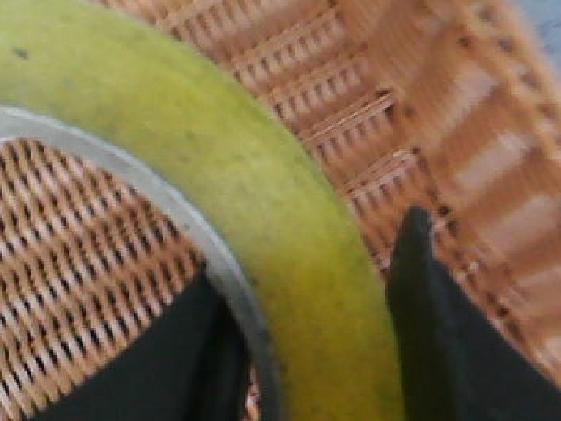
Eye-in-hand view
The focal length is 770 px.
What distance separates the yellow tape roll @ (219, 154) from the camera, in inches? 3.7
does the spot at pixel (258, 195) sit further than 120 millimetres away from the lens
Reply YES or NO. NO
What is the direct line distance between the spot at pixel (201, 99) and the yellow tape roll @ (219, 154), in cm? 0.7
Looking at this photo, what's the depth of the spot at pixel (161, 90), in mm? 94
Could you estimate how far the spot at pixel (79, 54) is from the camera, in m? 0.092
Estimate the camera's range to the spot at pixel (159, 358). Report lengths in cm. 8.7
